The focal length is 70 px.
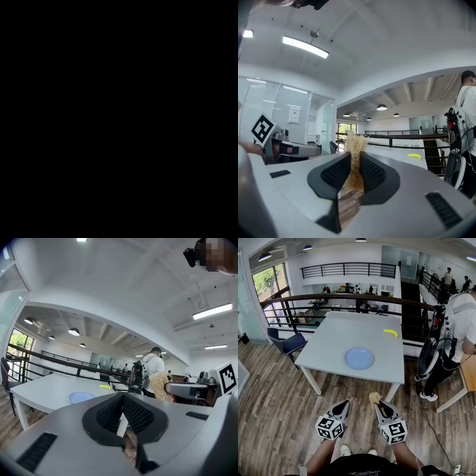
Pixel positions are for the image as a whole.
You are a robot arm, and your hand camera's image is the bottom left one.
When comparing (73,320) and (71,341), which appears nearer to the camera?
(73,320)

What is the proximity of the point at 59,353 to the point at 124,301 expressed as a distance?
22.573 ft

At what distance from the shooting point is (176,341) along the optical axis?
2.956 m

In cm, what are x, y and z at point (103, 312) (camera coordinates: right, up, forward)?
(-41.0, 112.2, 159.0)

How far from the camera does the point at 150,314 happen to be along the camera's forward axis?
2307 mm

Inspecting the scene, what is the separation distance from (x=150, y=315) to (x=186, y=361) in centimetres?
365.7

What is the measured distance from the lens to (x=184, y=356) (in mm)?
3238

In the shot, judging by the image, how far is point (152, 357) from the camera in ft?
3.658

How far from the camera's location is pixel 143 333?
6.653ft

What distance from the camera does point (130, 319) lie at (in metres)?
1.914

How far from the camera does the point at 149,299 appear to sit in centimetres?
215.3

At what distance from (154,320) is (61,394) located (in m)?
3.239

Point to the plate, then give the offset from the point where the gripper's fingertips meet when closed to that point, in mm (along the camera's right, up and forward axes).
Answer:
[81,397], offset (-369, -320, 453)

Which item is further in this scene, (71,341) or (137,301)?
(71,341)

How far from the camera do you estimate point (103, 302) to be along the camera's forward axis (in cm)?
162.5

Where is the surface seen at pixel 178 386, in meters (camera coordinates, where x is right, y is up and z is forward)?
(0.132, -0.065, 0.121)

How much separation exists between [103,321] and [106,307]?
425 mm

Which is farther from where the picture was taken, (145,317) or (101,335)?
(101,335)
